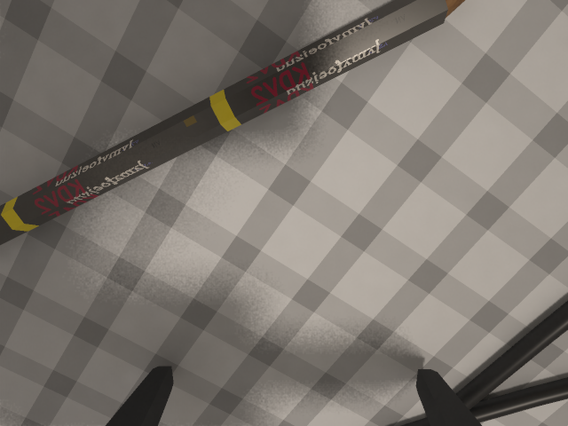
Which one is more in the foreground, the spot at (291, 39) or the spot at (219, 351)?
the spot at (291, 39)

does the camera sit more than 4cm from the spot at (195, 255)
yes

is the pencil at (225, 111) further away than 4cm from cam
yes

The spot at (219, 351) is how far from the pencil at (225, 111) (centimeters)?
6.5cm

